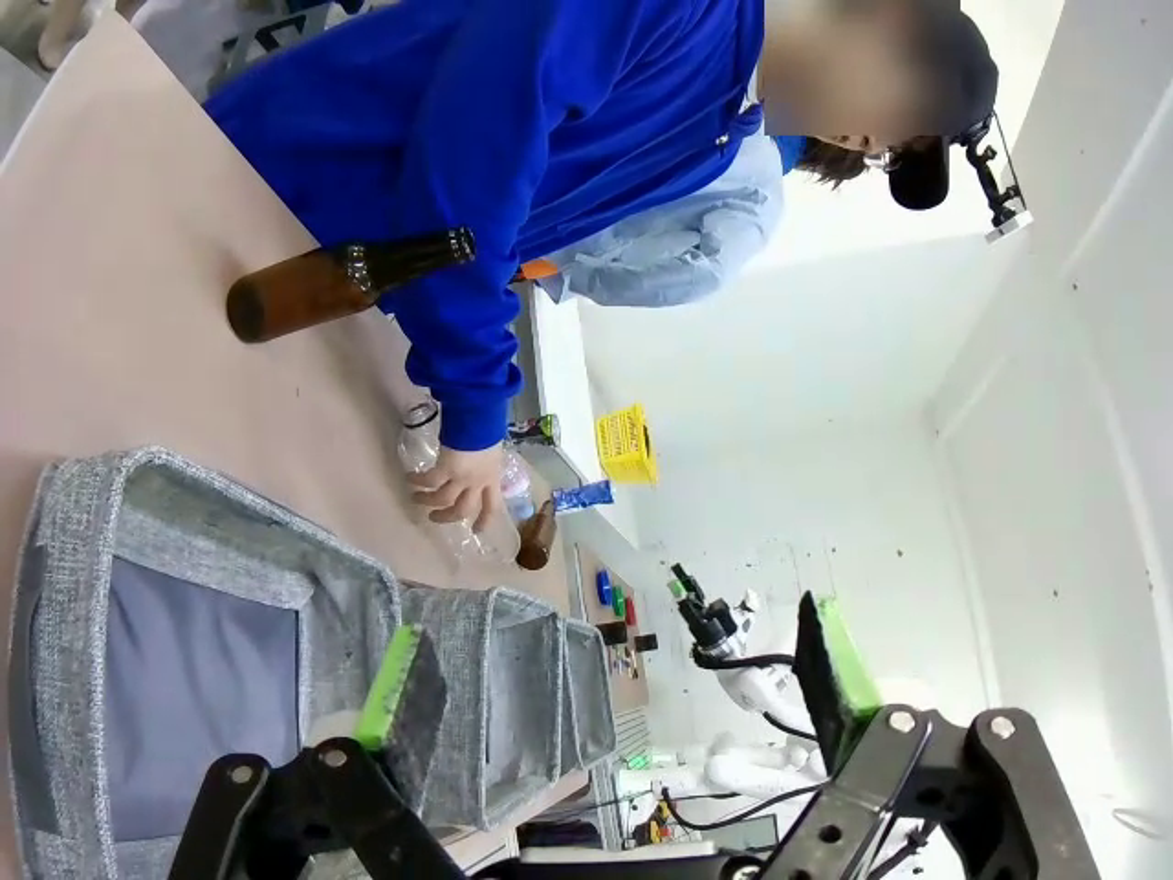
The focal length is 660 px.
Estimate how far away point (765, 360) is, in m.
3.016
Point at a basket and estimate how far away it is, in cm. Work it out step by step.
Location: (620, 431)
Edges: (617, 414), (632, 483)
Size in pixels = sqrt((632 - 617)^2 + (483 - 414)^2) = 71 px
Actual size ≈ 27.5 cm
Distance from the camera = focal length * actual size / size in pixels = 660 * 27.5 / 71 = 255.6 cm
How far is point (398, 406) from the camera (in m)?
0.714
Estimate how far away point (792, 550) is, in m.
3.730
